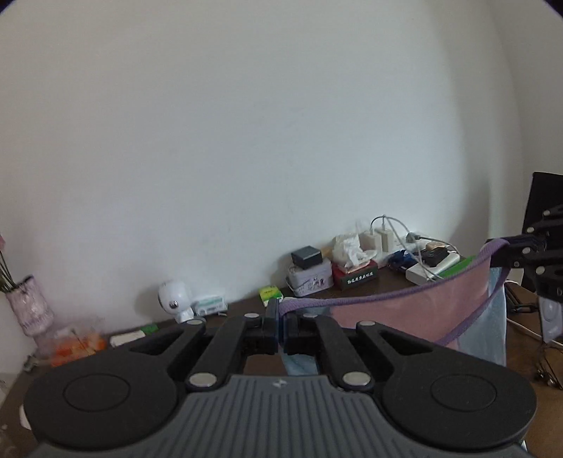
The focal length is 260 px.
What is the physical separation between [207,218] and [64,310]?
0.558m

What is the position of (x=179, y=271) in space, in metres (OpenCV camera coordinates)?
(-0.256, 0.086, 0.632)

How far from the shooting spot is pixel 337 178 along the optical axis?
640 millimetres

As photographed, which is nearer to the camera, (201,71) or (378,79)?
(201,71)

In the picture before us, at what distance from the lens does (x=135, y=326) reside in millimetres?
646

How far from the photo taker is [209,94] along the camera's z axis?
1.691ft

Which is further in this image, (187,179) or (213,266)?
(213,266)

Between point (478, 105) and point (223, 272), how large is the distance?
1.023 m

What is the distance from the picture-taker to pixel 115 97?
0.463 m

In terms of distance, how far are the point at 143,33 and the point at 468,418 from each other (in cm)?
75.2

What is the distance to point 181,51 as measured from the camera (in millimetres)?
463

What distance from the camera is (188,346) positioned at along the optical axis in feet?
0.247

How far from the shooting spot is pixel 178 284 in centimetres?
61.0

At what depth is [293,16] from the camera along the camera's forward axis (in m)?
0.482

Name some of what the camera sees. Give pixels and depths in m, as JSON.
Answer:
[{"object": "tissue box", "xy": [355, 275], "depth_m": 0.619}, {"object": "dark wooden table", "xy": [384, 285], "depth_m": 0.612}, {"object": "tin box", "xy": [310, 278], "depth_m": 0.625}]

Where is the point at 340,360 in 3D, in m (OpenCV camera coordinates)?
(0.017, 0.034, 0.067)

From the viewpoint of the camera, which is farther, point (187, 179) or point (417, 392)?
point (187, 179)

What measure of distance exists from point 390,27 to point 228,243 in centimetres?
77.3
